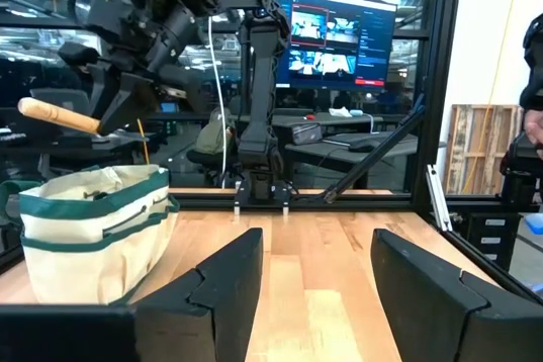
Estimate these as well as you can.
From the camera's view, the hand is located, with respect to the beige bag near (99, 213), on the right.
The green handle near (10, 187), as compared with the beige bag near (99, 213), is found further to the left in the image.
The gripper backs away from the pale wooden handle near (34, 109) by moving to the right.
Considering only the image's vertical axis, the way the beige bag near (99, 213) lies from the pale wooden handle near (34, 109) is down.
